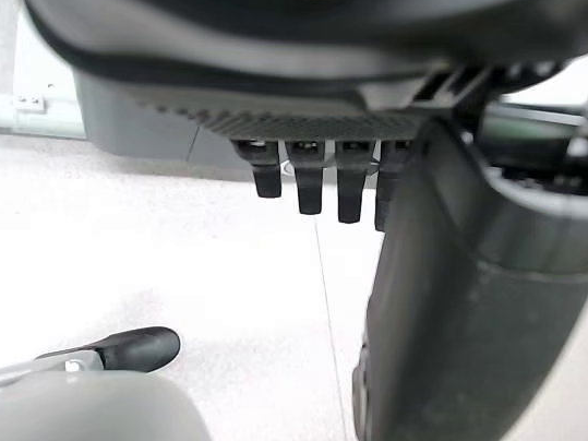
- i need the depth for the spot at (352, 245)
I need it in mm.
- Approximately 657 millimetres.
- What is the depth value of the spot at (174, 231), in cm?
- Roughly 58.5 centimetres from the viewpoint.
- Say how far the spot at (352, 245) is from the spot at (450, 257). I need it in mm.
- I'd say 615 millimetres.
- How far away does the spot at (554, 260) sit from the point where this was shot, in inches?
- Around 1.7 inches.
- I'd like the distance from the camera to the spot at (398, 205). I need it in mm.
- Its depth is about 66 millimetres.
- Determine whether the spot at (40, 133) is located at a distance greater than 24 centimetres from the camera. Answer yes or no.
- yes
